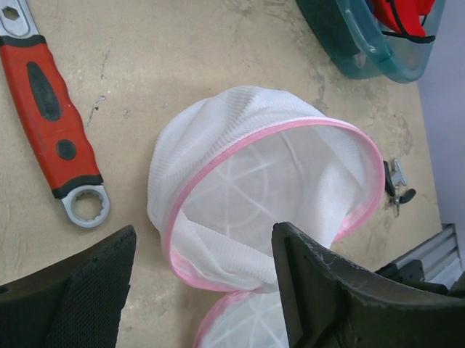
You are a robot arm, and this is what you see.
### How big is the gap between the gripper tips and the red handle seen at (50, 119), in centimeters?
13.6cm.

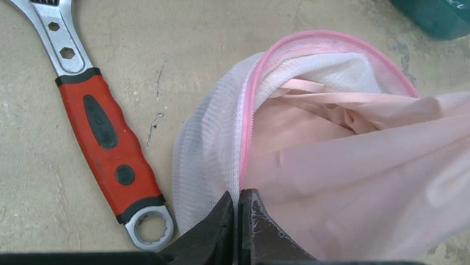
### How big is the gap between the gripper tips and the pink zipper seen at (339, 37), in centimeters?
9.8cm.

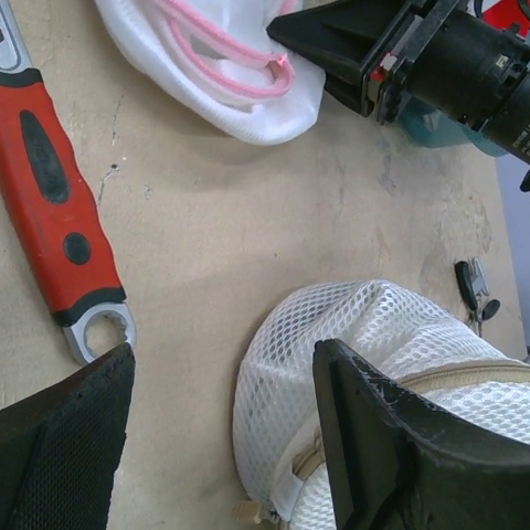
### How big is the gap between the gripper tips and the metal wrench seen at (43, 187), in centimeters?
11.1cm.

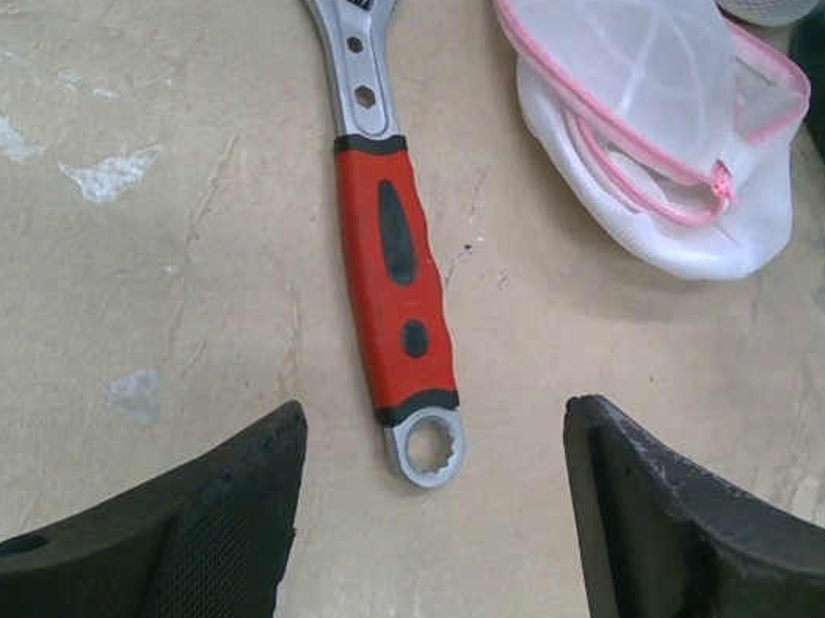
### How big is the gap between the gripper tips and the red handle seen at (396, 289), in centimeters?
10.7cm.

